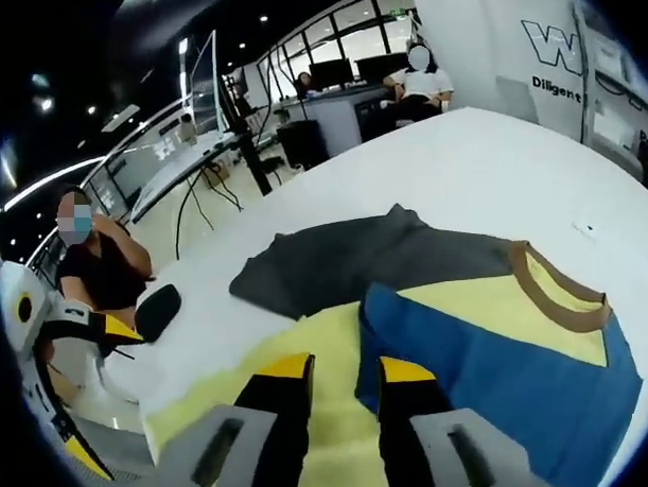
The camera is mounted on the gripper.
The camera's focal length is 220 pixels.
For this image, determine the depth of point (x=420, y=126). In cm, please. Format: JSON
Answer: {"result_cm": 50.5}
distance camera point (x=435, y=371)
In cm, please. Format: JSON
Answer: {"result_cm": 12.1}
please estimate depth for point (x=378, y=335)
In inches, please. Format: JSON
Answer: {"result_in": 6.1}
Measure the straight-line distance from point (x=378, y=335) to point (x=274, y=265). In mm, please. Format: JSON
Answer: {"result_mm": 139}
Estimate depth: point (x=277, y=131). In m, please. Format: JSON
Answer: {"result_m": 2.287}
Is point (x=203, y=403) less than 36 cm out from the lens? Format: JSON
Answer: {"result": true}
